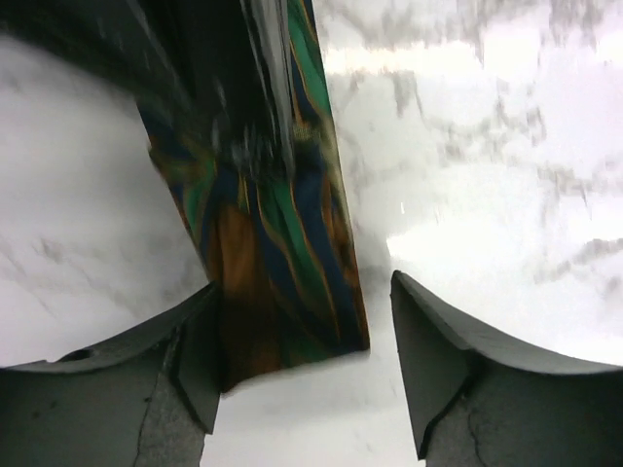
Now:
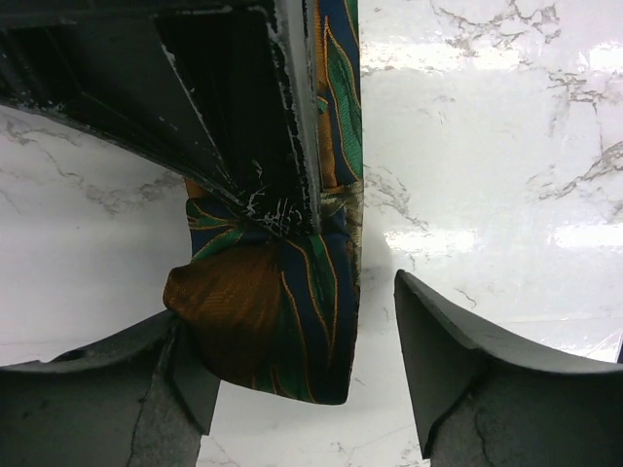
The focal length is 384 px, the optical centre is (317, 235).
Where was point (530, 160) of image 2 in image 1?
[523, 248]
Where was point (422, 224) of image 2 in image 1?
hidden
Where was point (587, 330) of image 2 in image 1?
hidden
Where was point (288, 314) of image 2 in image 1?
moved
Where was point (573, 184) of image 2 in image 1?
[567, 266]
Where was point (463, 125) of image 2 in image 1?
[458, 222]
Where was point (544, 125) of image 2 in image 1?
[535, 216]
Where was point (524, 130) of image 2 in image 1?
[516, 222]
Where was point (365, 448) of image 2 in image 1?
out of view
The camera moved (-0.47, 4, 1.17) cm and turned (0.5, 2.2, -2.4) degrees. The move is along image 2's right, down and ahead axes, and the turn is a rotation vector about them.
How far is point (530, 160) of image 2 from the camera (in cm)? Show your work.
Match in image 1: (523, 248)
Lens distortion: small
Corrected for the turn = (523, 248) rotated by (-0.5, -2.2, 2.4) degrees = (504, 259)
Disparity in y = 259 - 160 = 99 px
Pixels from centre = 259 - 235 = 24 px
Depth = (focal length × move down - pixels from centre × move ahead) / disparity = (384 × 4 - 24 × 1.17) / 99 = (1536 - 28.08) / 99 = 1507.92 / 99 = 15.2 cm
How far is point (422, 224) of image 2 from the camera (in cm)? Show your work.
Match in image 1: hidden, so can't triangulate
Depth by eye ≈ 15.5 cm
